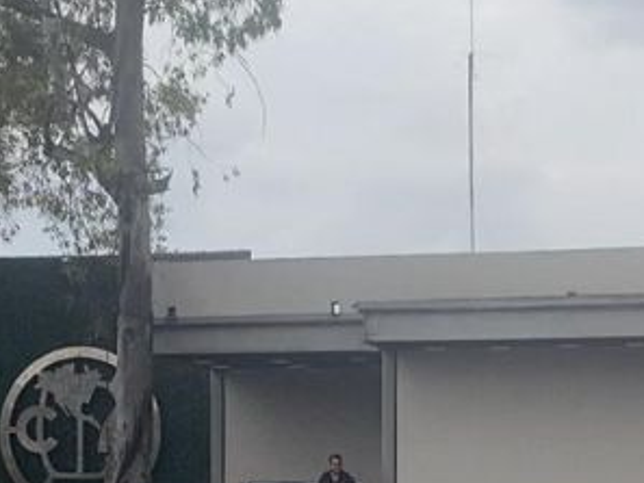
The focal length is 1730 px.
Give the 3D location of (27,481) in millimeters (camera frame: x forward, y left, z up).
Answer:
(20362, 3449, -2827)

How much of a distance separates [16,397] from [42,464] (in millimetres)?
862

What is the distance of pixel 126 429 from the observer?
742 inches

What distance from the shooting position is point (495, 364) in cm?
1815

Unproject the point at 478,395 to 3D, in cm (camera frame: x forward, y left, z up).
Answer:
(1819, -165, -163)

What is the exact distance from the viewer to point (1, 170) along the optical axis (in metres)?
16.1

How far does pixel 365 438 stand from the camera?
66.4ft

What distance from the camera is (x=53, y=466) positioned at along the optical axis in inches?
801

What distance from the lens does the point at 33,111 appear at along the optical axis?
15.7m

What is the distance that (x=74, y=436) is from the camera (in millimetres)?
20500

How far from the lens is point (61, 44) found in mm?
15431

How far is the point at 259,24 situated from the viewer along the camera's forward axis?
1638 centimetres

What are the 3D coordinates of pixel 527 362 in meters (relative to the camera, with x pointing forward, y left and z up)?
(18.06, -2.17, -1.28)
